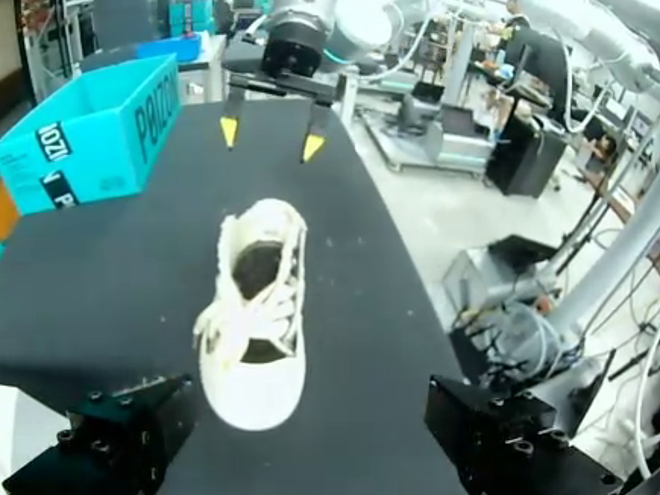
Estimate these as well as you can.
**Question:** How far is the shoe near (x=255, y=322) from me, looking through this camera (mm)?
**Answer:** It's roughly 249mm from the lens.

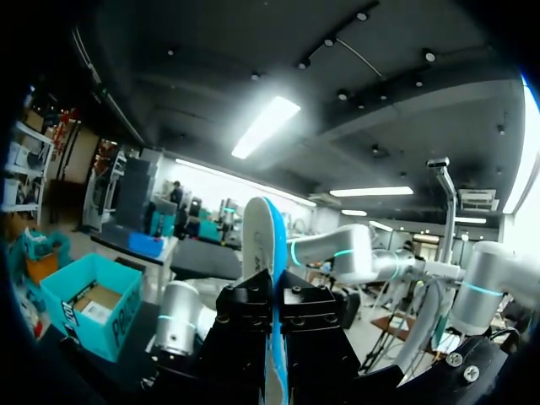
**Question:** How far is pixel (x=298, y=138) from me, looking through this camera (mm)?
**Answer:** It's roughly 2959mm from the lens.

